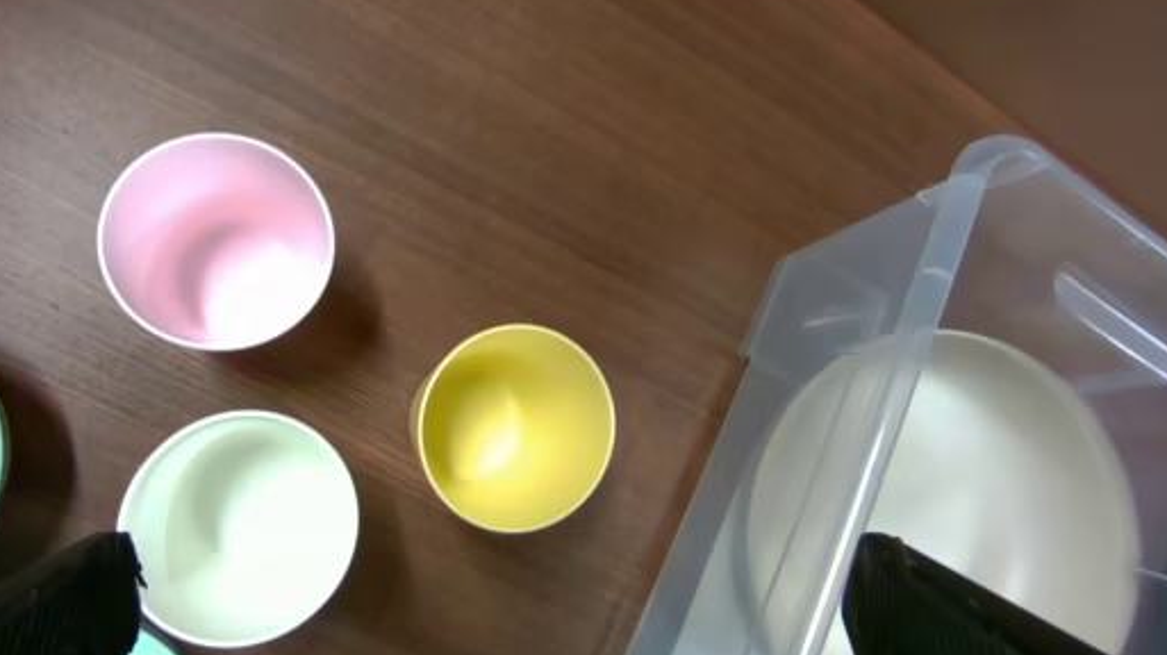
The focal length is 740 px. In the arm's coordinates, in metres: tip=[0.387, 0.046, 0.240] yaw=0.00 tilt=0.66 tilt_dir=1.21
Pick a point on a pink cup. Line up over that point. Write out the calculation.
Pink cup: pixel (217, 239)
Where the gripper would land: (345, 462)
Gap right in the image ≈ -0.061 m
Gap up in the image ≈ 0.098 m
Image right, in the arm's axes = (cos(yaw), sin(yaw)) = (cos(0.00), sin(0.00)) = (1.000, 0.000)
Image up, in the arm's axes = (-sin(yaw), cos(yaw)) = (0.000, 1.000)
Move = gap right · image right + gap up · image up = -0.061 · (1.000, 0.000) + 0.098 · (0.000, 1.000) = (-0.061, 0.098) m
Target = tip + move = (0.387, 0.046) + (-0.061, 0.098) = (0.326, 0.144) m
Length of the move = √((-0.061)² + 0.098²) = 0.115 m
Lined up to begin with (within 0.02 m)? 0.115 ≥ 0.02, so no
